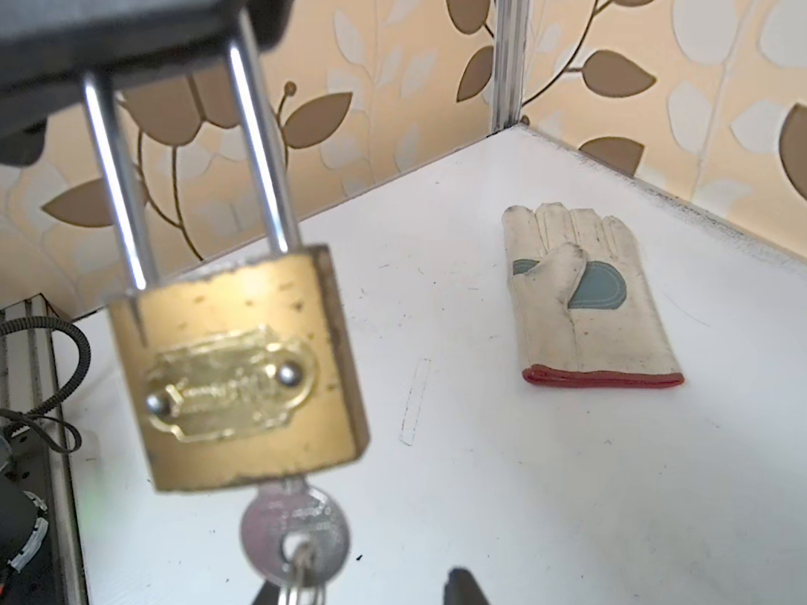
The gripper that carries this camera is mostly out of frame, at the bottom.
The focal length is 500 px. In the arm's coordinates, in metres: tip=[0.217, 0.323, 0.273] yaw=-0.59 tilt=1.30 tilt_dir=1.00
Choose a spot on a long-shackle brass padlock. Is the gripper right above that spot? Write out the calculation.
Long-shackle brass padlock: pixel (235, 354)
Spot straight below the gripper: (364, 597)
Error right in the image ≈ -0.009 m
Error up in the image ≈ 0.005 m
Image right, in the arm's axes = (cos(yaw), sin(yaw)) = (cos(-0.59), sin(-0.59)) = (0.831, -0.556)
Image up, in the arm's axes = (-sin(yaw), cos(yaw)) = (0.556, 0.831)
Move = error right · image right + error up · image up = -0.009 · (0.831, -0.556) + 0.005 · (0.556, 0.831) = (-0.005, 0.009) m
Target = tip + move = (0.217, 0.323) + (-0.005, 0.009) = (0.212, 0.332) m
Distance to move = √((-0.005)² + 0.009²) = 0.010 m
Lined up (within 0.02 m)? 0.010 < 0.02, so yes
